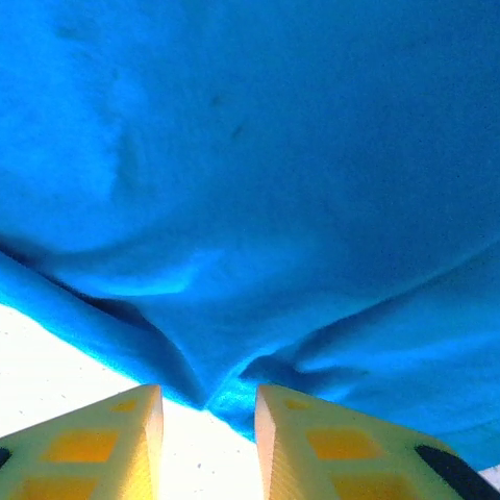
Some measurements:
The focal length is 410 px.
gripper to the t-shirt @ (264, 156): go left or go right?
Right
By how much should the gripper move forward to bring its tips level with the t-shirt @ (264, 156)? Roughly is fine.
7 centimeters
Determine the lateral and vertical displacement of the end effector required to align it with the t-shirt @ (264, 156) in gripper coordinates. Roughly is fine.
Right: 2 centimeters; up: 4 centimeters
